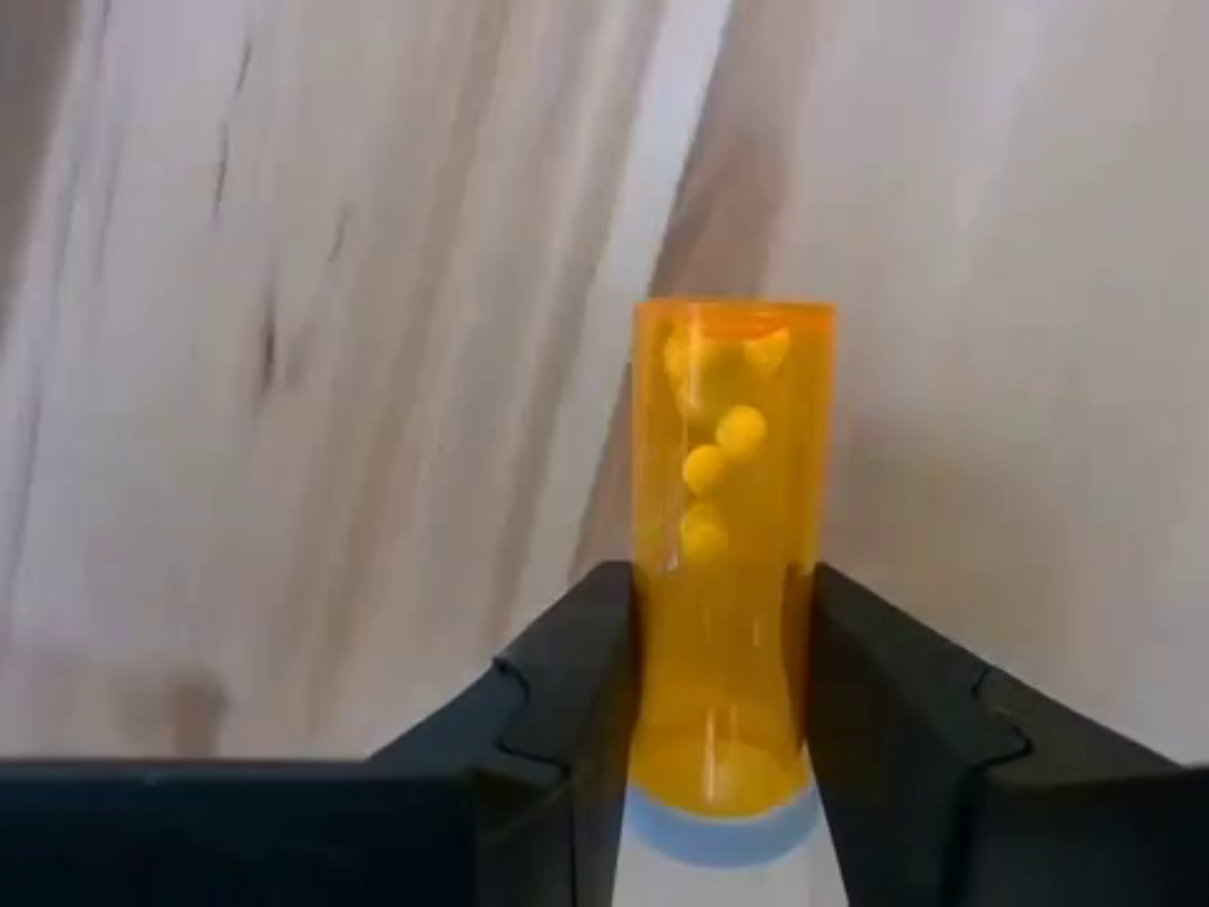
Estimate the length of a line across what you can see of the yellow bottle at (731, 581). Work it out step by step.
Actual span ≈ 2.0 cm
Endpoints: (639, 581), (810, 582)
Span in pixels = √((810 - 639)² + (582 - 581)²) = 171 px
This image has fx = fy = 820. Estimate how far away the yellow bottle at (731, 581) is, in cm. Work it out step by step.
Depth = focal length × actual span / span in pixels = 820 × 2.0 / 171 = 9.6 cm
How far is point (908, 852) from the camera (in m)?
0.07
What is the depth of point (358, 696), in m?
0.12
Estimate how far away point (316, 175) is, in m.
0.12
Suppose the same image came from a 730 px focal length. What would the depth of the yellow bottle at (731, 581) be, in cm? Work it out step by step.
Depth = focal length × actual span / span in pixels = 730 × 2.0 / 171 = 8.5 cm
